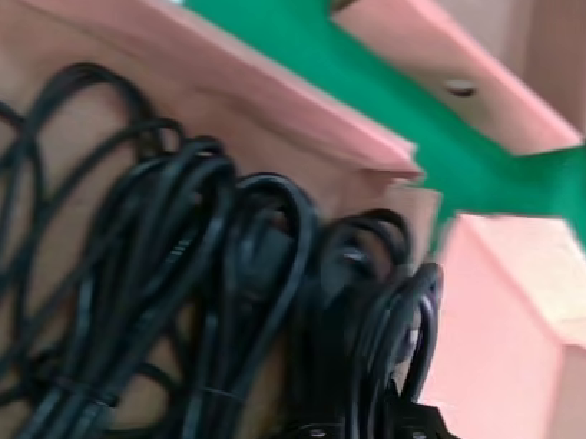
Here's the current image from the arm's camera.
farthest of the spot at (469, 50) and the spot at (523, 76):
the spot at (523, 76)
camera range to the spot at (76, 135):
23 centimetres
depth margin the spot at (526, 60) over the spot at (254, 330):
17 centimetres
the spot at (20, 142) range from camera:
21 centimetres
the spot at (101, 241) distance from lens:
20 centimetres
